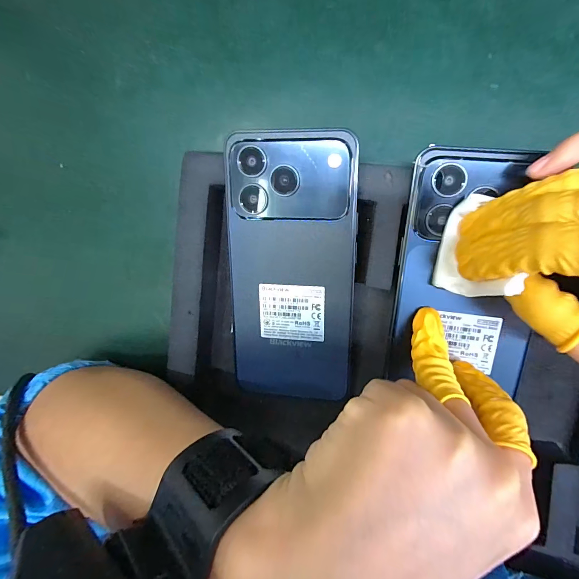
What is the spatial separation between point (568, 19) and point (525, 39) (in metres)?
0.025

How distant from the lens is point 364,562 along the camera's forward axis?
0.096 m

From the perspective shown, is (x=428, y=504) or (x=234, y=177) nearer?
(x=428, y=504)

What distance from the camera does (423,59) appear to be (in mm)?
186

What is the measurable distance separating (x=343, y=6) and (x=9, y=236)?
1.177 feet

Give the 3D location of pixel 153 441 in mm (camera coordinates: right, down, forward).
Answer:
(-60, 67, 152)

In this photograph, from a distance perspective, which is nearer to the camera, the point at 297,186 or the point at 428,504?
the point at 428,504

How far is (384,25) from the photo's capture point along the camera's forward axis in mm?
188

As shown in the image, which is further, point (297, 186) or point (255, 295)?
point (255, 295)

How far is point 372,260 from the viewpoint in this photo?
0.592 feet

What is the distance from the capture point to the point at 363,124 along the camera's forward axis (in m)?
0.198

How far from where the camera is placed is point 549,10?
0.168m

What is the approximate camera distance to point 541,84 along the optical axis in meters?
0.173

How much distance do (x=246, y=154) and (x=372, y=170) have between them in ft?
0.233

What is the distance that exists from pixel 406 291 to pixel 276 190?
93 mm

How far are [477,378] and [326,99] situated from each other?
190mm

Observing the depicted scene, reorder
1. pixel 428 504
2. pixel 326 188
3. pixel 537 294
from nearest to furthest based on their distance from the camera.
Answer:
pixel 428 504 → pixel 537 294 → pixel 326 188

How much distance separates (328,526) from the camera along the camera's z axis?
0.098 metres

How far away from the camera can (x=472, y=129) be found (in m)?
0.183

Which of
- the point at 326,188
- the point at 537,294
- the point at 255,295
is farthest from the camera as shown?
the point at 255,295

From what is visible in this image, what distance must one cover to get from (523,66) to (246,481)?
263mm

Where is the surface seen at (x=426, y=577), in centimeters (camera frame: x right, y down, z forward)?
(4.1, 8.4, 9.8)

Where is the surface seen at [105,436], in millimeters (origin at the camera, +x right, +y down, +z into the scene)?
(-85, 67, 160)
